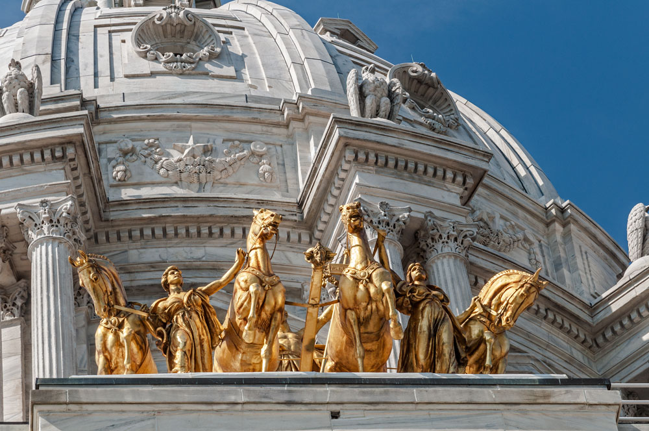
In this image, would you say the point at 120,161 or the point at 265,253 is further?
the point at 120,161

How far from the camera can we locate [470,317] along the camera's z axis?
79.4 ft

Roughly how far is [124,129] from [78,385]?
62.0ft

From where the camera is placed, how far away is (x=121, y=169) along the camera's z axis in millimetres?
37688

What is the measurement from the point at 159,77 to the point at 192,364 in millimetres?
18662

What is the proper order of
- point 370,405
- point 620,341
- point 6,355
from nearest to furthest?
point 370,405 < point 6,355 < point 620,341

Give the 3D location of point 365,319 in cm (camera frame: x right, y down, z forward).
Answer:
(55, 140, 2336)

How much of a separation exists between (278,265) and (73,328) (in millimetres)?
6969

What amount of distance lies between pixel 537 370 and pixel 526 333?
1078mm

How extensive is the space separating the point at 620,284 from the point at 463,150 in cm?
685

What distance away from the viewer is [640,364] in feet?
125

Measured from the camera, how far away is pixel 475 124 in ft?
162

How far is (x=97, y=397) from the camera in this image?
2034 cm

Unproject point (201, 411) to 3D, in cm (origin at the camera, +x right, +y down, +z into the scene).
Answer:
(-145, 231, 2052)

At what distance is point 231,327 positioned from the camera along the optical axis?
23.7 metres

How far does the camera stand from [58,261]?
30578 mm

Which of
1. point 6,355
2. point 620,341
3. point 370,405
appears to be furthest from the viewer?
point 620,341

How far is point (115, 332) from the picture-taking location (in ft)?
77.0

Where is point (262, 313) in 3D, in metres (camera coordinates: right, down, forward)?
(-0.83, 1.31, 23.41)

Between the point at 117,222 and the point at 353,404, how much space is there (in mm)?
15697

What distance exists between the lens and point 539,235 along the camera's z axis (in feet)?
142

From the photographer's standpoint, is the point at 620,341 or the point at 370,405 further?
the point at 620,341
